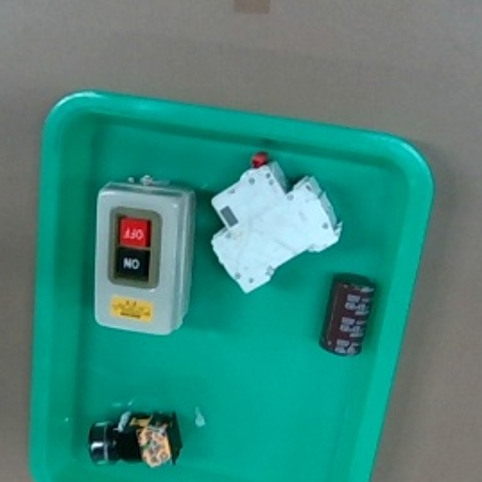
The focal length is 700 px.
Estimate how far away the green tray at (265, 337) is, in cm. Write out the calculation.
Real size ≈ 26.0 cm
Endpoints: (37, 302), (396, 358)
Size in the image = √((396 - 37)² + (358 - 302)²) = 363 px
Depth = focal length × real size / size in the image = 700 × 26.0 / 363 = 50.1 cm
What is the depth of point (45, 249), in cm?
49.9
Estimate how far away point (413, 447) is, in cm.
51.5
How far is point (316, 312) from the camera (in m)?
0.498
